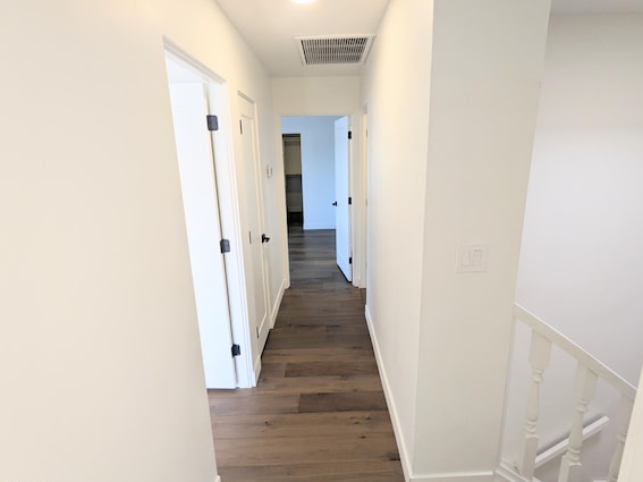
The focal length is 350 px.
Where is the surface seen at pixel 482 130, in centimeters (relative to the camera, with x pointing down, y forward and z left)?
(-40, 126, -59)

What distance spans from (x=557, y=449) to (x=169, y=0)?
357cm

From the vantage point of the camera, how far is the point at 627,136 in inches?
88.4

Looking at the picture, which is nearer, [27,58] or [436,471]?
[27,58]

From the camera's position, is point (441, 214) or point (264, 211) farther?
point (264, 211)

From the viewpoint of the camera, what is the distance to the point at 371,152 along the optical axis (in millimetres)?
2994

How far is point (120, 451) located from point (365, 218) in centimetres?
330

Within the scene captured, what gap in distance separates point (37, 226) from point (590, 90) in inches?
114

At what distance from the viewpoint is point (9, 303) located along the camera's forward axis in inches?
23.5

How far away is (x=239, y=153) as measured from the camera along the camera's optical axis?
7.61 feet

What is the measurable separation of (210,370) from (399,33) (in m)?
2.38

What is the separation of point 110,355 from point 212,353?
163 cm

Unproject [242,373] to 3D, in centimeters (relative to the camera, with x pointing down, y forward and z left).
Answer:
(94, 248, 56)

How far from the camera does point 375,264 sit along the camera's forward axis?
2.86 meters

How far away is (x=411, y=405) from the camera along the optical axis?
5.51ft

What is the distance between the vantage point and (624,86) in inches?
86.4

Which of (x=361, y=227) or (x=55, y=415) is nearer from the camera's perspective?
(x=55, y=415)

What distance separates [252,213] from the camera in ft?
9.05

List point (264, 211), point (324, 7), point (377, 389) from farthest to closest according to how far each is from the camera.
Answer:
point (264, 211), point (377, 389), point (324, 7)

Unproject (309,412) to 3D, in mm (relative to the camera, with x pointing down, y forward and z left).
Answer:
(1105, 2256, 78)

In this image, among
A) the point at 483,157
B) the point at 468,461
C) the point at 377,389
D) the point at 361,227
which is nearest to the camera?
the point at 483,157

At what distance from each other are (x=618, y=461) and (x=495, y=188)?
4.61ft

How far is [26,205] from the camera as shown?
64 centimetres
